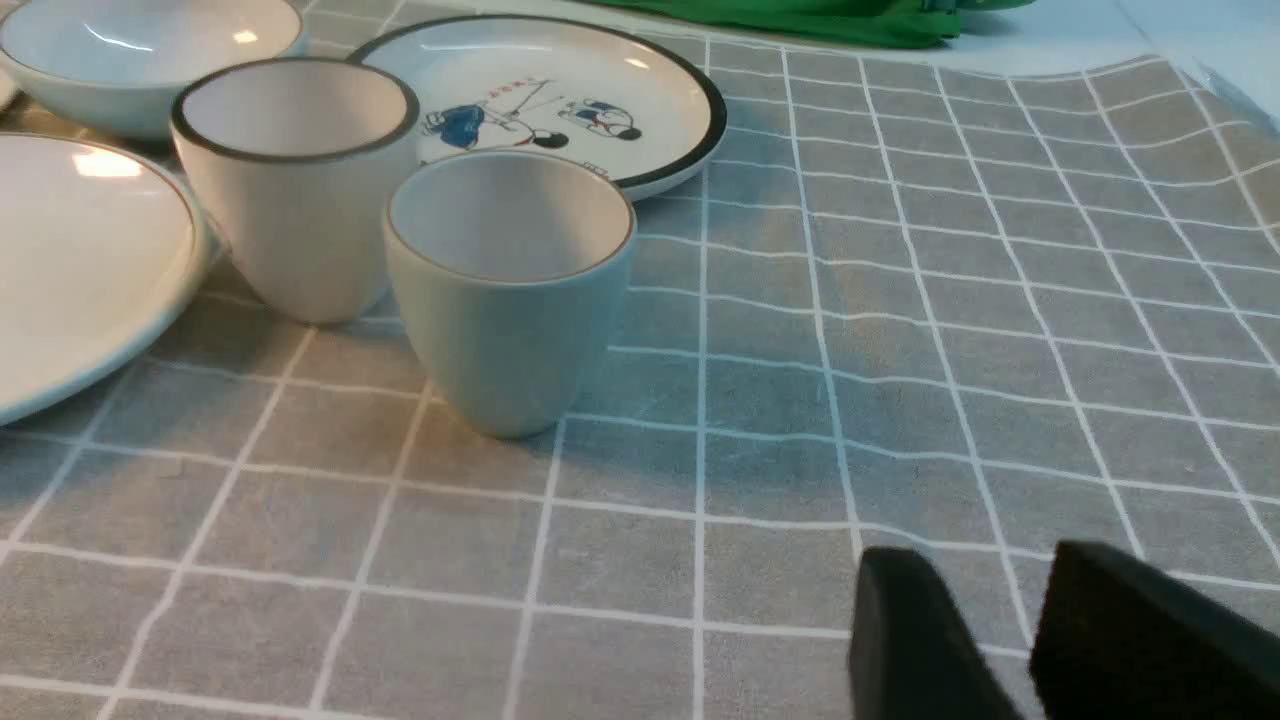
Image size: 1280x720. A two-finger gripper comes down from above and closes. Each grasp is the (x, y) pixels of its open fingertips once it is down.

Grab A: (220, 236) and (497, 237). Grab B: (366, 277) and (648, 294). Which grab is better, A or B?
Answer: B

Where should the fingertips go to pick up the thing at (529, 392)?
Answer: [[361, 280], [650, 287]]

